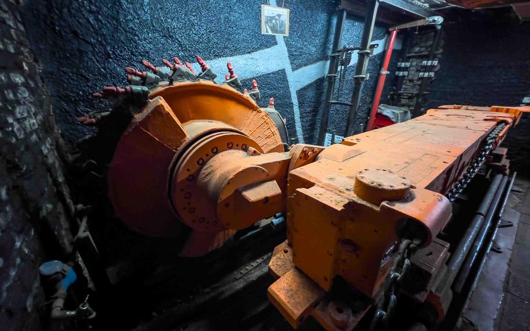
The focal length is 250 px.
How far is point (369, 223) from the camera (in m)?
0.959
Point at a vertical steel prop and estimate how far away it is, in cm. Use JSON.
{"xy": [332, 74], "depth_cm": 324.4}
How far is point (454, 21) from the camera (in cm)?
384.4
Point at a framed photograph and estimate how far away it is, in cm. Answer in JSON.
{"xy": [275, 20], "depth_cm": 264.2}
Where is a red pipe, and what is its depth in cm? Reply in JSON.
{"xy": [381, 80], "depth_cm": 401.9}
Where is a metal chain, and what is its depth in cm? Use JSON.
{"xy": [475, 164], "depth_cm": 197.8}
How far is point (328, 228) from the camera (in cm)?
100.0
